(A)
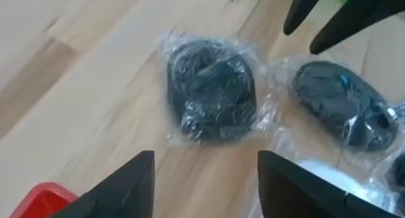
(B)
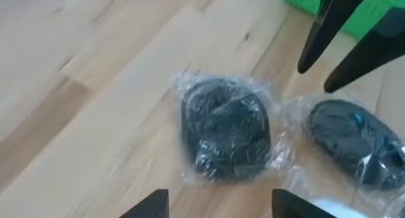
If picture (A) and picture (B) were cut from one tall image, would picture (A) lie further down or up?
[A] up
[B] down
[B] down
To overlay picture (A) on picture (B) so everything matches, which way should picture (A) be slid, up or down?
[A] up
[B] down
[B] down
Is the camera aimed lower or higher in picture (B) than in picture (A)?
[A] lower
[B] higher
[B] higher
